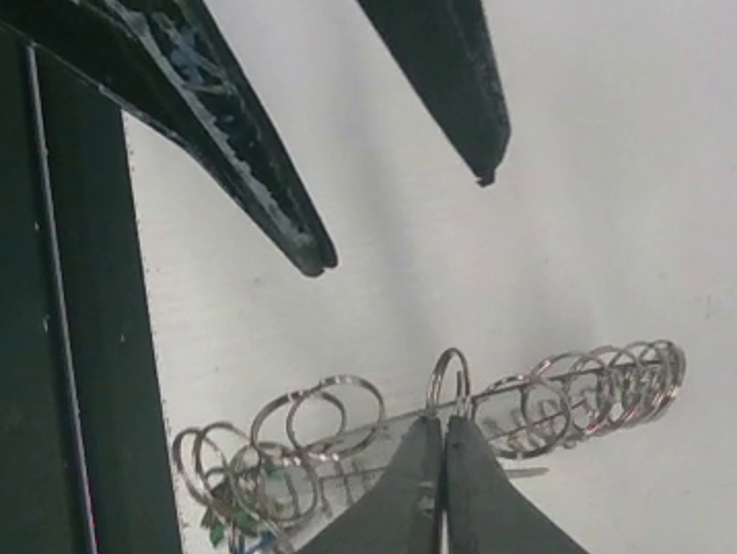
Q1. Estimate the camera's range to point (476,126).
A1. ~12.7 centimetres.

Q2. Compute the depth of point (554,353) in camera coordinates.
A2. ~32.1 centimetres.

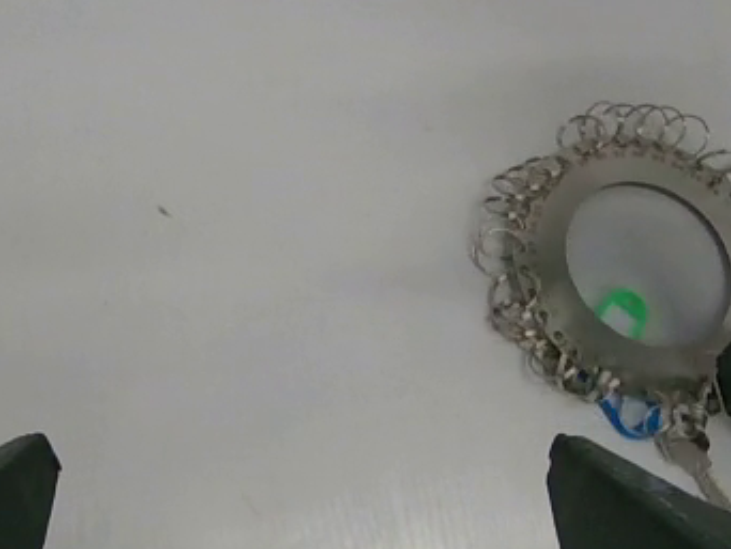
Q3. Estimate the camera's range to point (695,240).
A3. ~41.7 centimetres.

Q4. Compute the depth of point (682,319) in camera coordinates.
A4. ~40.0 centimetres.

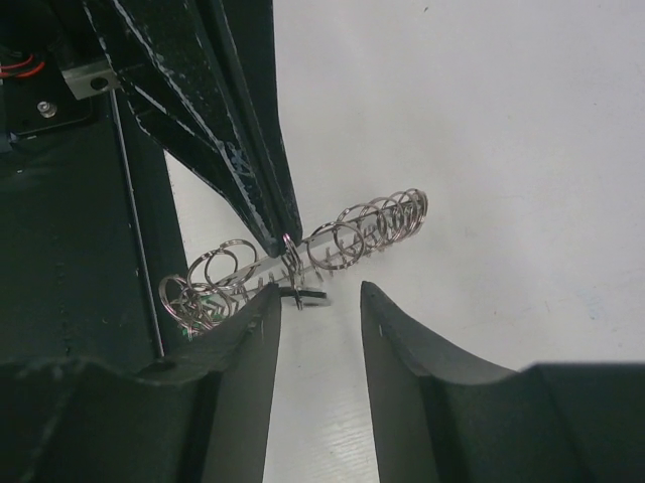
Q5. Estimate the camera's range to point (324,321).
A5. ~30.5 centimetres.

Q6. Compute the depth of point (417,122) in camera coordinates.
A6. ~34.8 centimetres.

